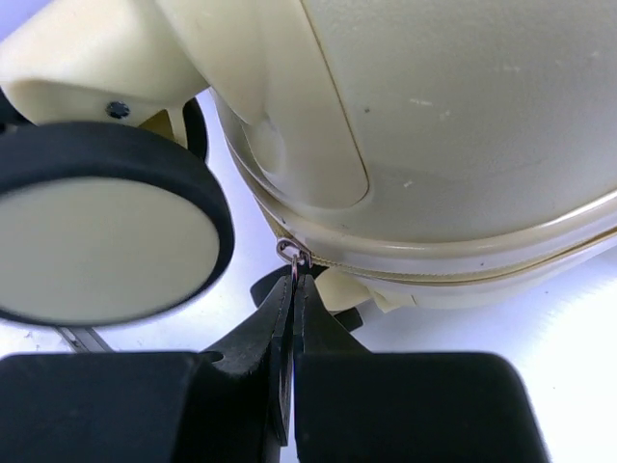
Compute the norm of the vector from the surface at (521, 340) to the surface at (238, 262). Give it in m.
0.197 metres.

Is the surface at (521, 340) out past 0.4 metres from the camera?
No.

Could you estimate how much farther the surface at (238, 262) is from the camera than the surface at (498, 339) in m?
0.085 metres.

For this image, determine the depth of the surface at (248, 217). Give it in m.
0.309 metres.

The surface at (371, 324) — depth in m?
0.241 metres.

